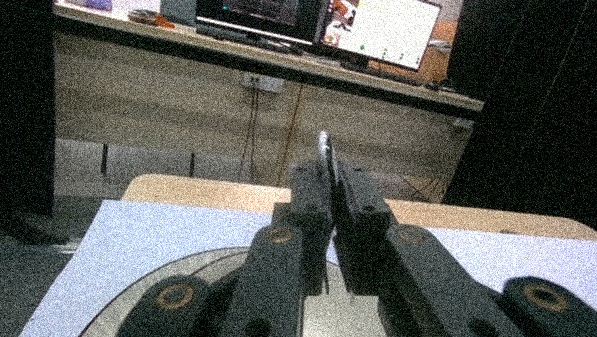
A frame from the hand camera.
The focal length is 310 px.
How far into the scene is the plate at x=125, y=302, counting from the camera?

0.17 m.

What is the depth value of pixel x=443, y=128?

1.63 m.

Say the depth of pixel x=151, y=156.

1.67 m.

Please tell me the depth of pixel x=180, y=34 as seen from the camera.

0.94 m.

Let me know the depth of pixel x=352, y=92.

1.03 m.

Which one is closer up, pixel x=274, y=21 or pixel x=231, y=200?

Pixel x=231, y=200.

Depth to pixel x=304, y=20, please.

1.52 m.

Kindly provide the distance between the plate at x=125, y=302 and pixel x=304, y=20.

1.59 m.

